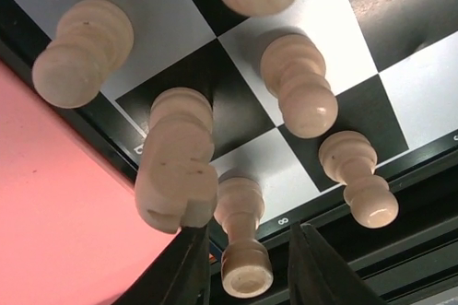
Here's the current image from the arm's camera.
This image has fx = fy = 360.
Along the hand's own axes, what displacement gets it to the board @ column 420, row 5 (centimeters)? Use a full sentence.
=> The hand-frame displacement from the fingertips to the board @ column 420, row 5 is 4.2 centimeters right, 5.9 centimeters up and 2.0 centimeters forward.
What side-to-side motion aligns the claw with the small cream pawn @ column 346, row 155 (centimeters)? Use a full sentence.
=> The left-right offset of the small cream pawn @ column 346, row 155 with respect to the end effector is 2.7 centimeters right.
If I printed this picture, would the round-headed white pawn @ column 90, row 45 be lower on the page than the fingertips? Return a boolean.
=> False.
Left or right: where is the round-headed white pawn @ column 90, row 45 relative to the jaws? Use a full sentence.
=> Measured against the claw, the round-headed white pawn @ column 90, row 45 lies left.
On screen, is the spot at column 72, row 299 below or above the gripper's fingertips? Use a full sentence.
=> The spot at column 72, row 299 appears below the gripper's fingertips in the image.
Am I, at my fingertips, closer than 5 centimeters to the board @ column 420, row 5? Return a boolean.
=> false
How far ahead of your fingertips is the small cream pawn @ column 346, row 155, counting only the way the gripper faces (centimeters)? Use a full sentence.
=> The approach-axis offset between the TCP and the small cream pawn @ column 346, row 155 is 1.6 centimeters.
